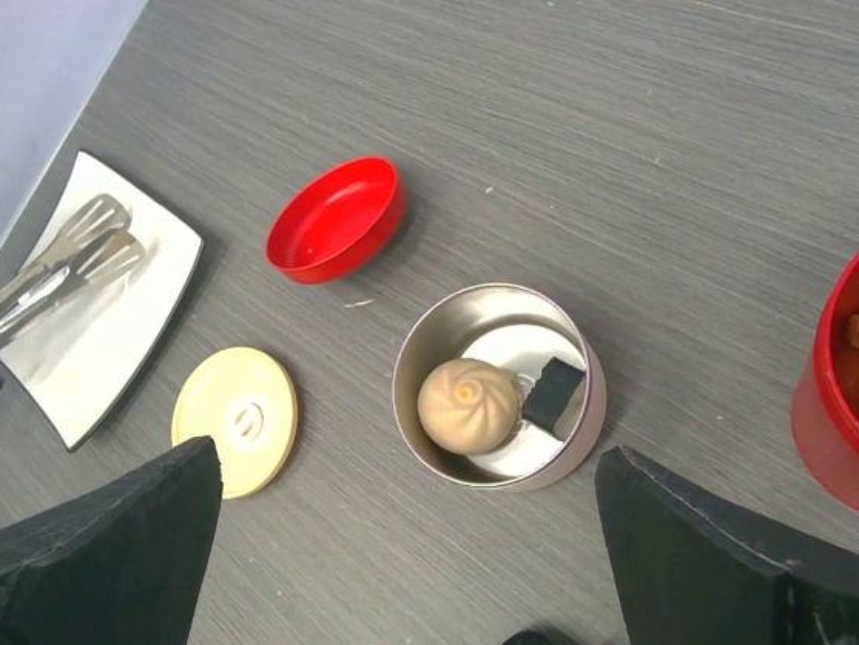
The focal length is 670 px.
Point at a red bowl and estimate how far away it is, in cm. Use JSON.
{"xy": [338, 222], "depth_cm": 51.2}
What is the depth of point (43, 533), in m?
0.091
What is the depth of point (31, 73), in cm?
70.4
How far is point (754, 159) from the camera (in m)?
0.395
